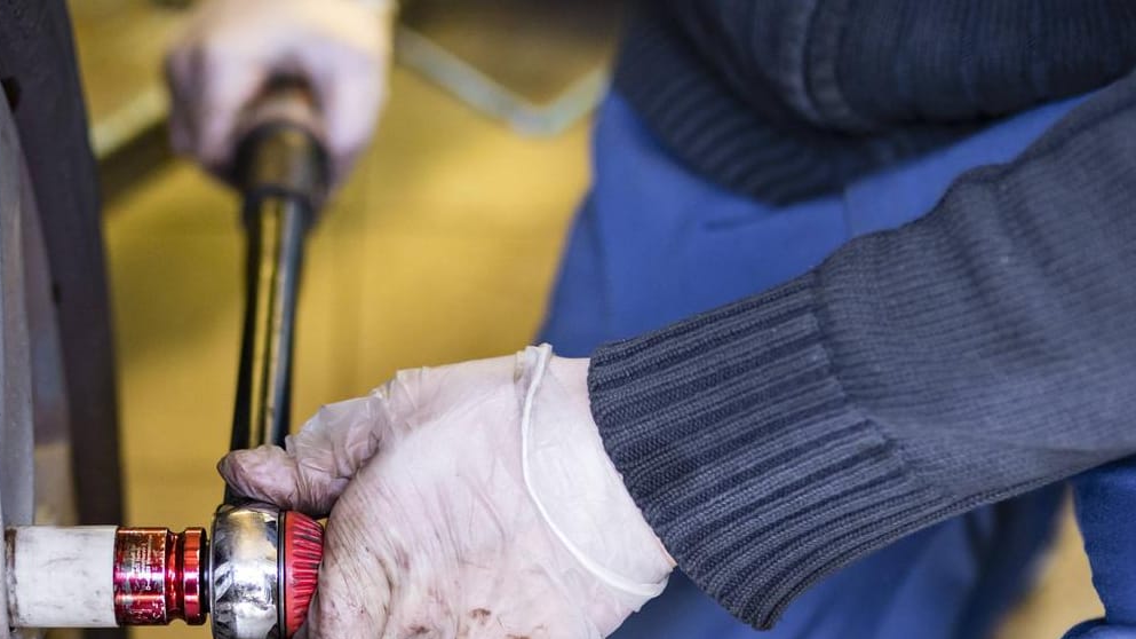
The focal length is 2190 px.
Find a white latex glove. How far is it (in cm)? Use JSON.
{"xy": [459, 533], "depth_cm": 77.2}
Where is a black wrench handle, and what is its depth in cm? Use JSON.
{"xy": [273, 251], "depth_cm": 93.9}
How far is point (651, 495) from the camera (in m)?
0.756
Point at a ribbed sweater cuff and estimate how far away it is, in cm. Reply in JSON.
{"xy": [753, 449], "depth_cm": 74.0}
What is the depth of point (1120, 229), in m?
0.695
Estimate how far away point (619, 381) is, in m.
0.757
